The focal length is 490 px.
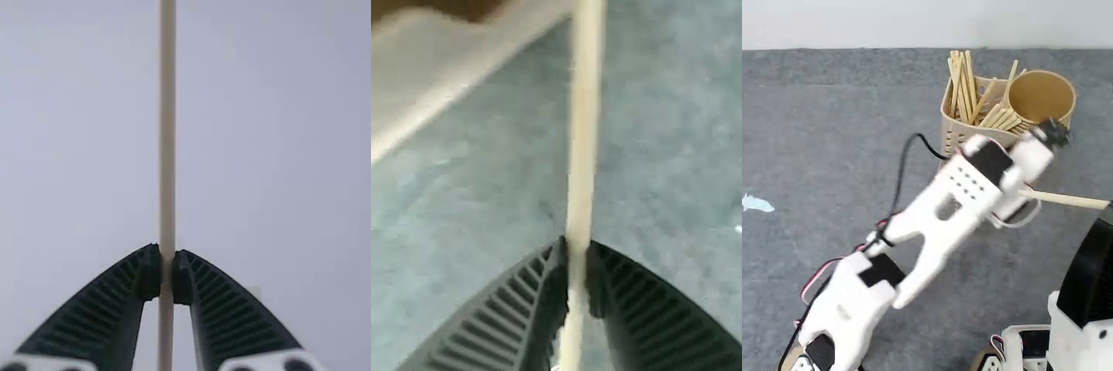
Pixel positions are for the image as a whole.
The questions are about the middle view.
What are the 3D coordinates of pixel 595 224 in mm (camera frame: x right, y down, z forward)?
(16, 16, 208)

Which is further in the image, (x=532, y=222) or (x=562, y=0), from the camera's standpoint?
(x=532, y=222)

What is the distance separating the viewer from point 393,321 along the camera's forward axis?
0.226 metres

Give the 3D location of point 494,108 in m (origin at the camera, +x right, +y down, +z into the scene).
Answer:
(-0.025, -0.031, 0.201)

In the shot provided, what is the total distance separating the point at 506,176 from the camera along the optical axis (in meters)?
0.207

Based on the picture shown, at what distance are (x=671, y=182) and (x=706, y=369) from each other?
0.124m

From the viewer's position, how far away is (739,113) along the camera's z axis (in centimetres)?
19.2

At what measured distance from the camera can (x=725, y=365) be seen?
0.083 m

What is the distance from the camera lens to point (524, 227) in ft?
0.693

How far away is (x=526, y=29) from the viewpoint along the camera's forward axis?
186mm

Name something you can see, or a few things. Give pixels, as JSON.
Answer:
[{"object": "chopstick", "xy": [587, 75]}]

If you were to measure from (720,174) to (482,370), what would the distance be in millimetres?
142

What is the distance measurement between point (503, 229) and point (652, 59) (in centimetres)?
9.3

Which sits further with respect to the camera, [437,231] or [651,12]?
[437,231]

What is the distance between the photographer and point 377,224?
0.217m

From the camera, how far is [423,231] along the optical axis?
0.708 ft

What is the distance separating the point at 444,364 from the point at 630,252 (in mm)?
131

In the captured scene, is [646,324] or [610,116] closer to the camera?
[646,324]
